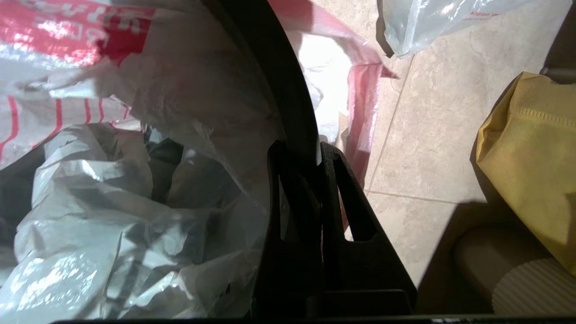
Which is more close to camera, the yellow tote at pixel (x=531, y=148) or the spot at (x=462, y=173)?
the yellow tote at pixel (x=531, y=148)
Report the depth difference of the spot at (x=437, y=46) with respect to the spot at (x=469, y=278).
-11.1 centimeters
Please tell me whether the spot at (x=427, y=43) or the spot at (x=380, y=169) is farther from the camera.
the spot at (x=380, y=169)
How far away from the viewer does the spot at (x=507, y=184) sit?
42.5 centimeters
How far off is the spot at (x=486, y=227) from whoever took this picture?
51.3 centimeters
